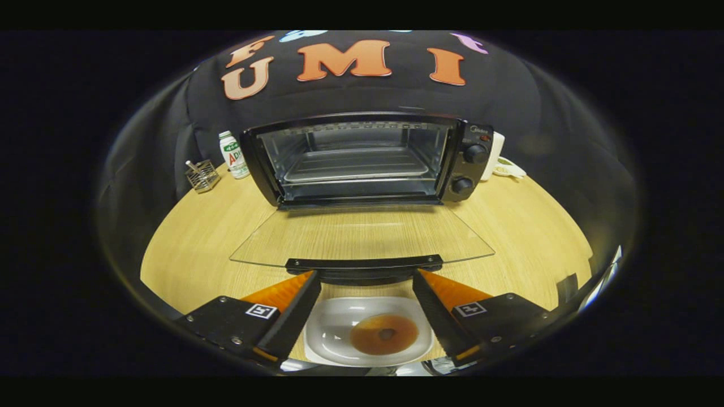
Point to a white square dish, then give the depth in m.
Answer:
[334,328], 0.167 m

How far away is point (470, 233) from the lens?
0.933 feet

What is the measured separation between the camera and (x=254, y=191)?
419 millimetres

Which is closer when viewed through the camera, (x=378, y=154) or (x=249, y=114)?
(x=378, y=154)

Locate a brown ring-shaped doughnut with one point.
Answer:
(383,334)

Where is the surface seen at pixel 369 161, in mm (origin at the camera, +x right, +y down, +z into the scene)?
(6, -113, 353)

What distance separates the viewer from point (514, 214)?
1.062ft

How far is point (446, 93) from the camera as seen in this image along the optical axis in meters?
0.571

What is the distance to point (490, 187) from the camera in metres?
0.414

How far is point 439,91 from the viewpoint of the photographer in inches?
22.36

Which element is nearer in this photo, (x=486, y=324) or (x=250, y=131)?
(x=486, y=324)

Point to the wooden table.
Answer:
(192,249)

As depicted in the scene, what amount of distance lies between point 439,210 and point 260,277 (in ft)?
1.096

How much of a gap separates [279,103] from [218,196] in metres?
0.552

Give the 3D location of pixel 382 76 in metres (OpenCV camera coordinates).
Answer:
(0.061, -0.613, 0.538)

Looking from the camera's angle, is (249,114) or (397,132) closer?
(397,132)

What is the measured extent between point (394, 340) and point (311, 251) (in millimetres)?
182

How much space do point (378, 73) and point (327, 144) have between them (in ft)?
1.543

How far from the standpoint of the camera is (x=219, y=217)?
0.331 metres

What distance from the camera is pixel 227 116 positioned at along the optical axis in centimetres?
61.9
